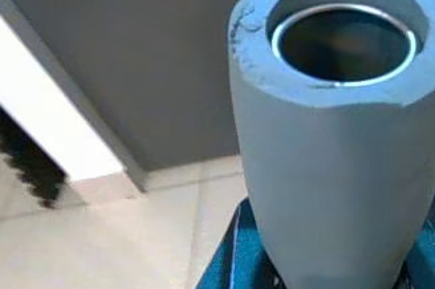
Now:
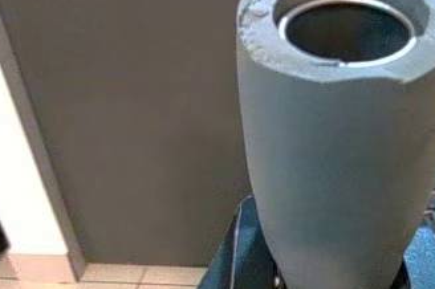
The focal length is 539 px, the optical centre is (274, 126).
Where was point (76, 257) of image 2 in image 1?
[134, 171]
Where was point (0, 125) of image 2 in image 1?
[11, 60]
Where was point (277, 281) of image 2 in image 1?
on the gripper
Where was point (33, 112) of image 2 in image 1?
[39, 36]
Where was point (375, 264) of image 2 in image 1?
on the gripper
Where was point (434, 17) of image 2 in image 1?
on the gripper
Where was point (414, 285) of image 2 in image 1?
on the gripper
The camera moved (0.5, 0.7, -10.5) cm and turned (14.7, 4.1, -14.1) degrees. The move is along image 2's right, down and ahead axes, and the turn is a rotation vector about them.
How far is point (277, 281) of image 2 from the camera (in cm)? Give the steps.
In image 1: it moves with the camera, so can't triangulate
Depth by eye ≈ 7.6 cm
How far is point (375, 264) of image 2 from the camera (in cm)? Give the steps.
In image 1: it moves with the camera, so can't triangulate
Depth by eye ≈ 6.8 cm
